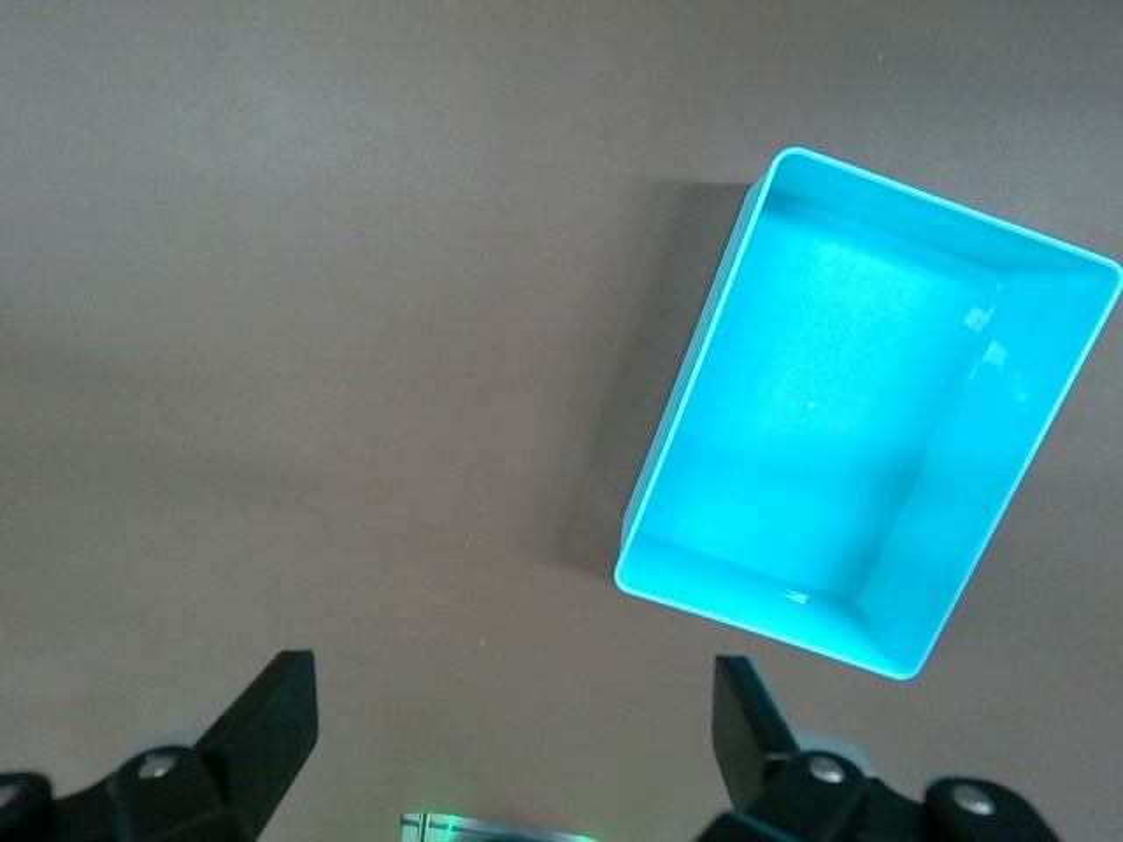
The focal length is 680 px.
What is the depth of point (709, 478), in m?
0.578
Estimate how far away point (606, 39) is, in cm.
50.3
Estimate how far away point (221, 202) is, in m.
0.540
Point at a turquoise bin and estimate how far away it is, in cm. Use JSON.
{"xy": [895, 337], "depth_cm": 54.5}
